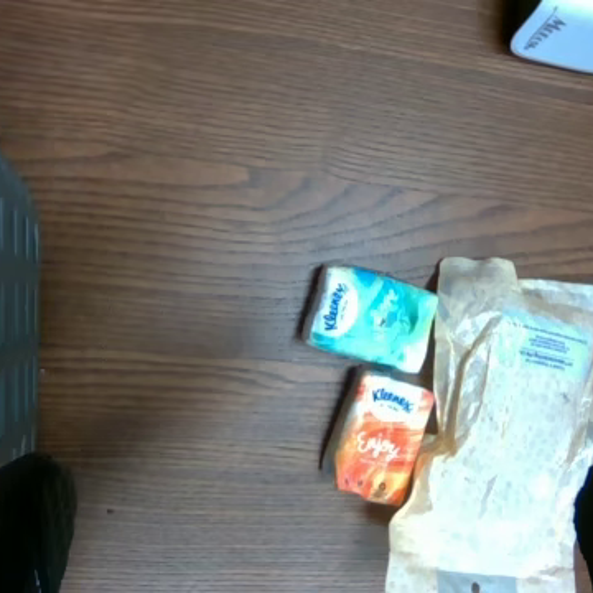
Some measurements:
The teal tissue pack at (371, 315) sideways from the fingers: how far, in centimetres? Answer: 3.1 centimetres to the right
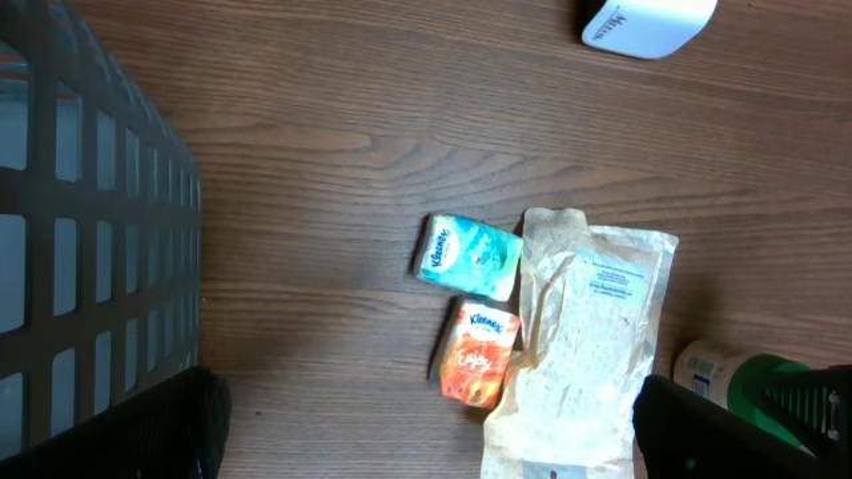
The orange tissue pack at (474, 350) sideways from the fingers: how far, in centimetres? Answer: 3.5 centimetres to the right
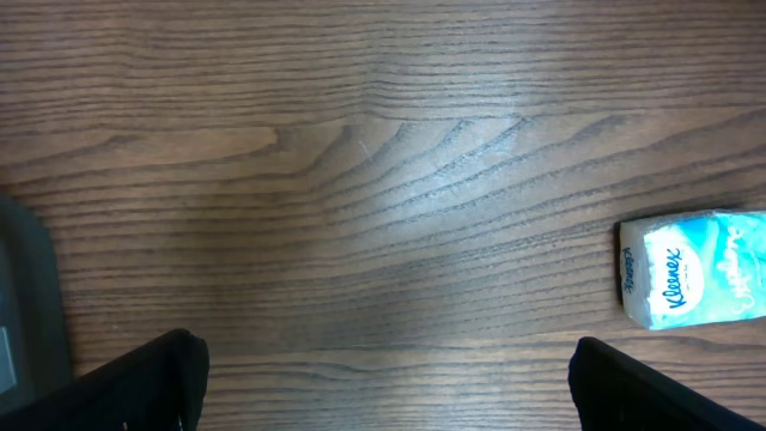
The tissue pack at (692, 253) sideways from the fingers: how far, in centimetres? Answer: 14.9 centimetres to the right
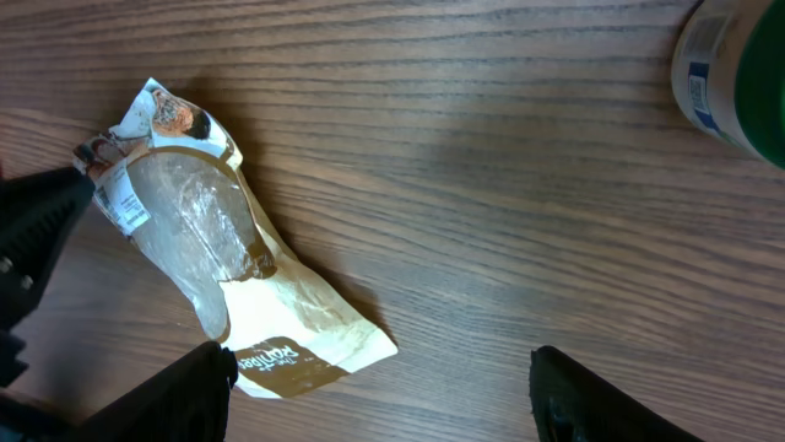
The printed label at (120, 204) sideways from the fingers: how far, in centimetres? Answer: 16.4 centimetres to the left
